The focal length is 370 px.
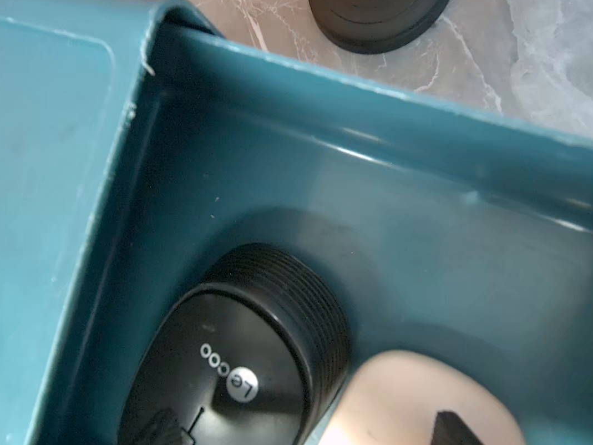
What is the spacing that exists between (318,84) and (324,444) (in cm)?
9.4

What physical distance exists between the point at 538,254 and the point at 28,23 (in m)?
0.155

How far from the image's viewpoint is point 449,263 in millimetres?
121

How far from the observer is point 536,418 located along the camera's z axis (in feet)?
0.366

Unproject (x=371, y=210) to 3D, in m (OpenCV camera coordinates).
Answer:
(0.026, -0.004, 0.128)

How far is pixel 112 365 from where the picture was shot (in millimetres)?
160

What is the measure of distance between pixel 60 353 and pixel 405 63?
0.275 m

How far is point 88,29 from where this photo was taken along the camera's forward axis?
3.48 inches

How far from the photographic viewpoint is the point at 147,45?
8.3 centimetres

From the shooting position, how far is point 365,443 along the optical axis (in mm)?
106

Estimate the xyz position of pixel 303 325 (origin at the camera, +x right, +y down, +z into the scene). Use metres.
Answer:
(0.002, 0.029, 0.112)

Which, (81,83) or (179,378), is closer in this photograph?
(81,83)

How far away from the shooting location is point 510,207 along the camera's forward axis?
11.6 cm

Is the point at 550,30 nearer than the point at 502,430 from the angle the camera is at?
No

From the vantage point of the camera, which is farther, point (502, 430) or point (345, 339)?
point (345, 339)

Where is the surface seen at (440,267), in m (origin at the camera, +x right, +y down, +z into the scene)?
(0.048, 0.014, 0.122)

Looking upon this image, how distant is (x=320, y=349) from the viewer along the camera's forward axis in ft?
0.370

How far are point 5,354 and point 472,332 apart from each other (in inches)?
5.15

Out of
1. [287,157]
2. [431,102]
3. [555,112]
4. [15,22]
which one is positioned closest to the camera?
[431,102]

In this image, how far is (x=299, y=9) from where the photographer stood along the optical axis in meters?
0.318

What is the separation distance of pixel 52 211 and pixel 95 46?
1.50 inches

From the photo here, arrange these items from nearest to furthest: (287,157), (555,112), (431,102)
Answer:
1. (431,102)
2. (287,157)
3. (555,112)
